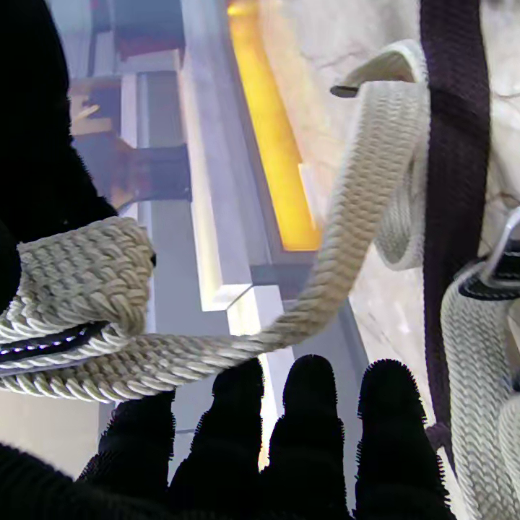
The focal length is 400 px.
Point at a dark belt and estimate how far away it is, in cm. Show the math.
Position in the image: (452, 180)
Edge pixels: (425, 235), (480, 234)
Apparent size = √((480 - 425)² + (235 - 234)²) = 55 px
True size ≈ 3.0 cm
Depth = focal length · true size / apparent size = 400 · 3.0 / 55 = 21.8 cm
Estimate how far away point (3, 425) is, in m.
0.399
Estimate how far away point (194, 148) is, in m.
0.620
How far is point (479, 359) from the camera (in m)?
0.197
